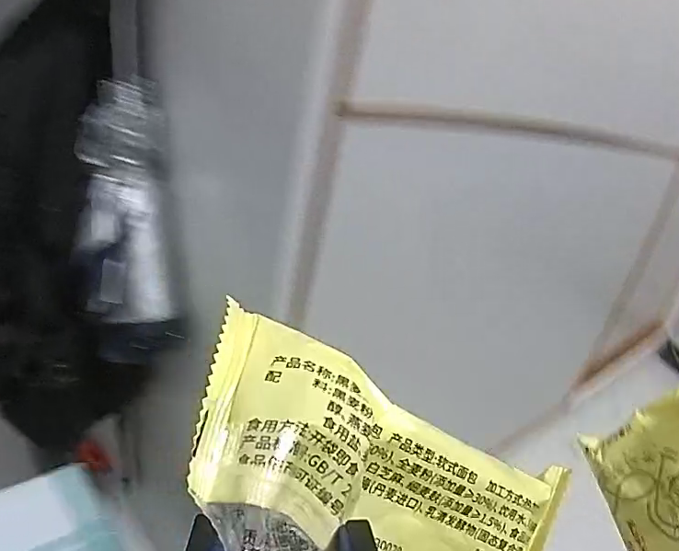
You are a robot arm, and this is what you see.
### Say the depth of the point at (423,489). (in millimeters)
Roughly 128 mm from the viewpoint.

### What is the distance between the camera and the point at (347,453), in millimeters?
It's 115 mm away.

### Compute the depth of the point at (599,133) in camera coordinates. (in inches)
The point at (599,133) sits about 22.6 in away.

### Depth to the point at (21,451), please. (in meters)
It's about 0.829 m away.

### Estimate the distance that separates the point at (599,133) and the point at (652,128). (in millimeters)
Approximately 190 mm.

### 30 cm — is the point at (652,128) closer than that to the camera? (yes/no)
No

